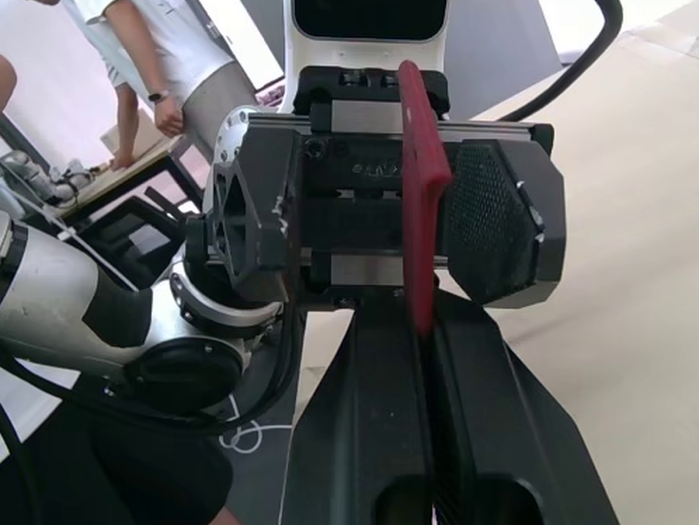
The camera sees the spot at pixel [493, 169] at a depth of 3.4 inches.
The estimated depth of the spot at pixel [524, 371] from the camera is 2.8 inches.
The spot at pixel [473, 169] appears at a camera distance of 3.7 inches.
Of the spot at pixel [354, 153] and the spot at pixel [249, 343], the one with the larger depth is the spot at pixel [249, 343].
